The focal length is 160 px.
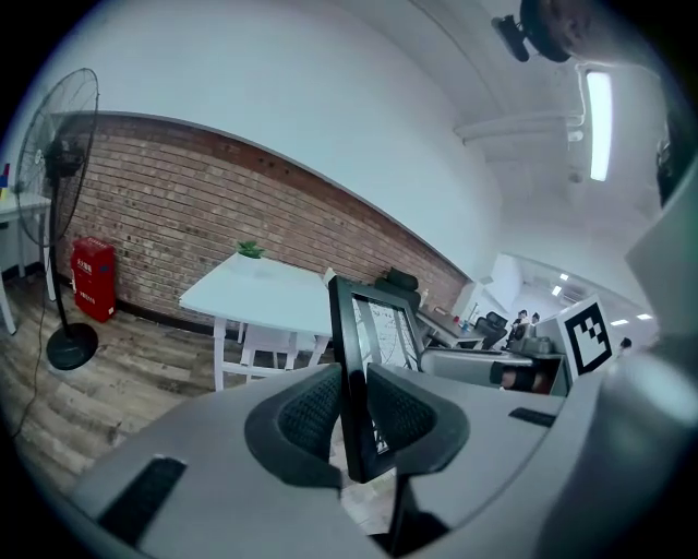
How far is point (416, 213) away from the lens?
143.4 cm

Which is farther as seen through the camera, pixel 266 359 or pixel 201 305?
pixel 266 359

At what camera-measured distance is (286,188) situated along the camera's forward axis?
1.033 meters

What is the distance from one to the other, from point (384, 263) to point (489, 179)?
84.65 inches

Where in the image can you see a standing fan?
(55, 164)

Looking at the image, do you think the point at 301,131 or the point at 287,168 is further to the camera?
the point at 287,168

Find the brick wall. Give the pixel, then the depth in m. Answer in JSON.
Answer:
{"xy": [218, 207], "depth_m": 0.876}

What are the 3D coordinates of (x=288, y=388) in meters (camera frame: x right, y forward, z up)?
(-0.032, 0.073, -0.055)

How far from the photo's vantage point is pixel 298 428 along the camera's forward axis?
0.061 meters

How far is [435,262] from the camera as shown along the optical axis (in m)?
1.997

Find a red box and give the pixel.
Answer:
(93, 278)

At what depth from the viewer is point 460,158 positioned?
56.86 inches

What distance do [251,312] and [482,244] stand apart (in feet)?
9.824

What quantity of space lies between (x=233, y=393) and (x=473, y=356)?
181mm

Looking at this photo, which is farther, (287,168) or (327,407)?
(287,168)

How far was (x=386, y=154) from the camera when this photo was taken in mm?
1119

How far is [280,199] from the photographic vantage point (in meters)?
1.045

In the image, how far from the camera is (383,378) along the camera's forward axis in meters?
0.088

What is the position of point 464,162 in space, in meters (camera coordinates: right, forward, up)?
(1.335, 1.481, 1.410)

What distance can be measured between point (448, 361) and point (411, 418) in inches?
3.82
